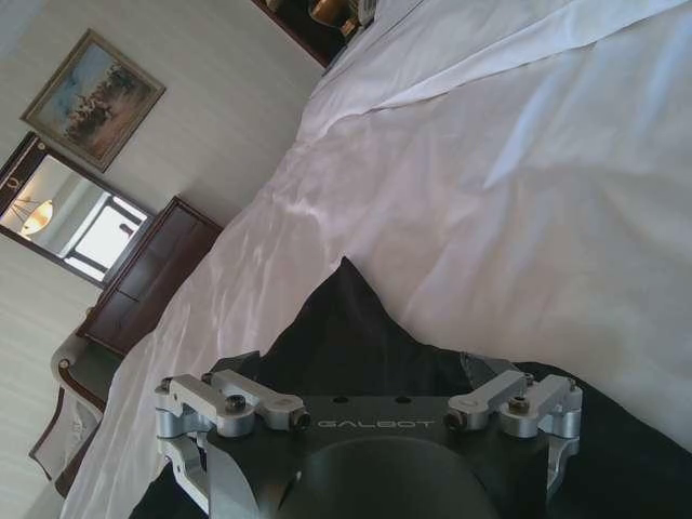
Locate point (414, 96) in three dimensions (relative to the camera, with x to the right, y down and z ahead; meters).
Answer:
(0.109, -0.249, 0.633)

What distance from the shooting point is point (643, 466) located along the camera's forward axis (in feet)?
0.530

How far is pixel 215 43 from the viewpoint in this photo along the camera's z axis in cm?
315.1

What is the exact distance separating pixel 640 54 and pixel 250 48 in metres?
3.427

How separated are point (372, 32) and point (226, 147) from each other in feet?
8.270

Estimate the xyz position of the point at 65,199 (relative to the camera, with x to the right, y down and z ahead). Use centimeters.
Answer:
(-197.0, -45.0, 298.9)

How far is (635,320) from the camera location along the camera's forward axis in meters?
0.199

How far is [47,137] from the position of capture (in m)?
2.917

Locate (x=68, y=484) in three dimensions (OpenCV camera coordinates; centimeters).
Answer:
(-101.5, 82.7, 155.8)

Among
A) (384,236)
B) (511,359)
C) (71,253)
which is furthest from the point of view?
(71,253)

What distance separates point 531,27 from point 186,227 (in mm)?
2786

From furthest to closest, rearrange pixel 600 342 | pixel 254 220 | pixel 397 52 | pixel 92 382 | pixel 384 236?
pixel 92 382 → pixel 254 220 → pixel 397 52 → pixel 384 236 → pixel 600 342

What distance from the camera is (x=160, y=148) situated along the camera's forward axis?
3.161 metres

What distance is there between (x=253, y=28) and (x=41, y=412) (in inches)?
131.77

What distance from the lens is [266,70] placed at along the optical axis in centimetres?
329.3

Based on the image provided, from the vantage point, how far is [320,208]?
2.247 ft

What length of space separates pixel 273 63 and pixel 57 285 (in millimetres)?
2337

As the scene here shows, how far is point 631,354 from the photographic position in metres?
0.191

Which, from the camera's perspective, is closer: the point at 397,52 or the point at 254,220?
the point at 397,52

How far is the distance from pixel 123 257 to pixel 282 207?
2631 millimetres

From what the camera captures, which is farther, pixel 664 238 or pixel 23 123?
pixel 23 123

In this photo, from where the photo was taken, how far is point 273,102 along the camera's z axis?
10.982 ft

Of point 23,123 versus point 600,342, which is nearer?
point 600,342
